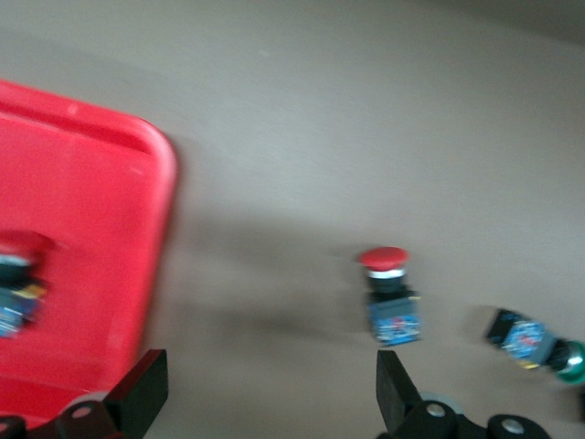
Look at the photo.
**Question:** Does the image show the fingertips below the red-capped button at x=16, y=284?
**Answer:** yes

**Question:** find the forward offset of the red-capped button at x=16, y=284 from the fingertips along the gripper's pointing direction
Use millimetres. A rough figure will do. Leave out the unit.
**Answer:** 110

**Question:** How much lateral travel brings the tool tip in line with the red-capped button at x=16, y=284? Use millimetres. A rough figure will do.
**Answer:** left by 207

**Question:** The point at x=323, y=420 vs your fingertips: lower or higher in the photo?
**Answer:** lower

